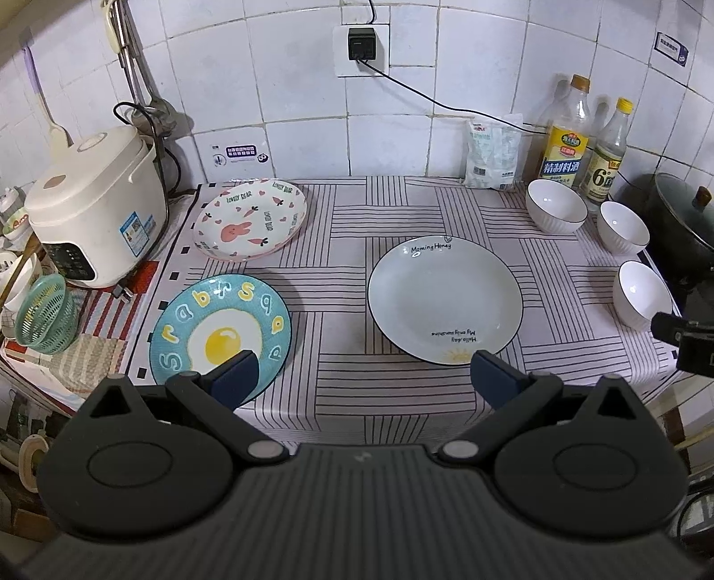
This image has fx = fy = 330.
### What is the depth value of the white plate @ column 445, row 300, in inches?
About 18.6 inches from the camera.

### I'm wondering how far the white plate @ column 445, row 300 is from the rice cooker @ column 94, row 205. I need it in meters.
Roughly 0.552 meters.

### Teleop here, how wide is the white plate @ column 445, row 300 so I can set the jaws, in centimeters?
Around 22.4 centimeters across.

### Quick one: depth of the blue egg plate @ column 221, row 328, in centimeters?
The blue egg plate @ column 221, row 328 sits about 44.2 centimeters away.

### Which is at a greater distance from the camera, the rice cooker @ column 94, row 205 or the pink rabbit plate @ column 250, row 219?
The pink rabbit plate, it's more distant.

